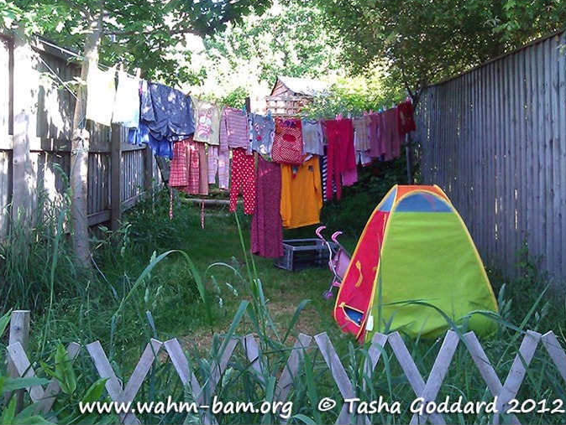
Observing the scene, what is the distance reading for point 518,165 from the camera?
486cm

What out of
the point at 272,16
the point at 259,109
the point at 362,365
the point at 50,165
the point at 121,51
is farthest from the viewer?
the point at 272,16

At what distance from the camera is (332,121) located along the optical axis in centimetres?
671

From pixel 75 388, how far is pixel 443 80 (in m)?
5.52

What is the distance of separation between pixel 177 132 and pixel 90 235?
1.32m

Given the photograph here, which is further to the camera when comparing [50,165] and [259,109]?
[259,109]

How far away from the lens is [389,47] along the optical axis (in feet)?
22.8

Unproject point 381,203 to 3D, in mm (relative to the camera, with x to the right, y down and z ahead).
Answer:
(729, -68, 4508)

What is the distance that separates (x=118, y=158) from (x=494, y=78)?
3775 millimetres

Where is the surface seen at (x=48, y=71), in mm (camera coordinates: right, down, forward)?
(-1834, -1103, 4747)

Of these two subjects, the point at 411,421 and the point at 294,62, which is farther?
the point at 294,62

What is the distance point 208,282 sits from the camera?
18.4ft

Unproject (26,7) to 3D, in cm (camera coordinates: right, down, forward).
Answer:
(-212, -170, 501)

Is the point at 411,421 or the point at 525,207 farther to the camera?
the point at 525,207

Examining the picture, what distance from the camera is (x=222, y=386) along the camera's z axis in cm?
239

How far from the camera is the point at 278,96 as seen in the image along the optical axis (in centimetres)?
1801

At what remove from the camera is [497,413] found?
2445 millimetres

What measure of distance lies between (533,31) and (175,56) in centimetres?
384

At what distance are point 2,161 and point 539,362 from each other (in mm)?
3386

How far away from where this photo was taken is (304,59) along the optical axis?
25676 mm

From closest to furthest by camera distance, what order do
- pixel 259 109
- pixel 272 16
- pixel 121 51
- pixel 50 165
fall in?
pixel 50 165, pixel 121 51, pixel 259 109, pixel 272 16

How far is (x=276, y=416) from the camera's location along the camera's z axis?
2.41m

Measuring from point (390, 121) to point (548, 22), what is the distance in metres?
2.40
